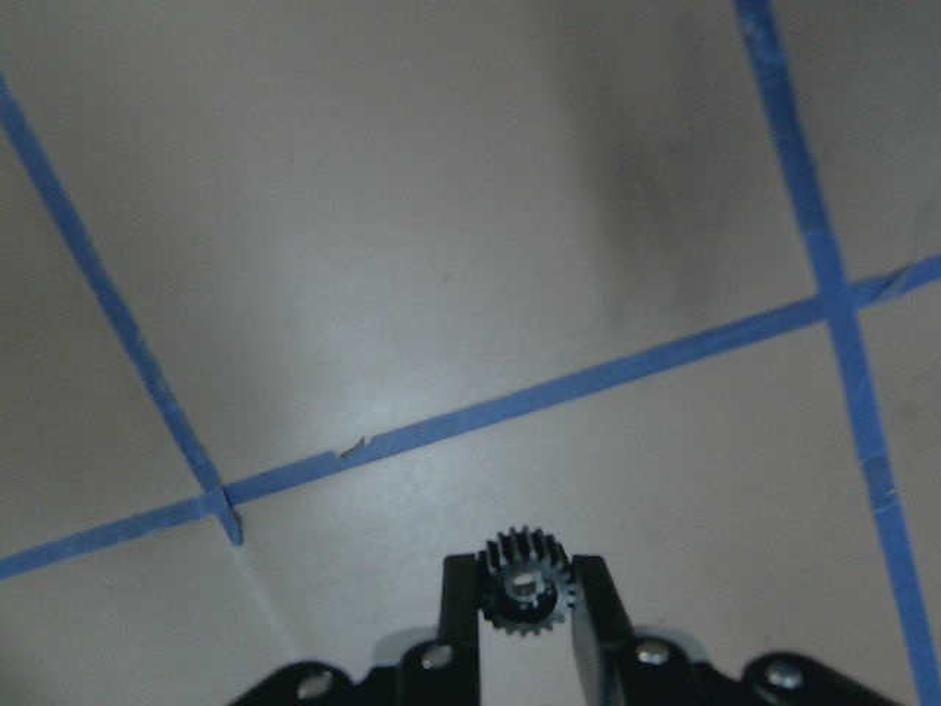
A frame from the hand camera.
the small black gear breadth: 19 mm
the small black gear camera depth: 141 mm
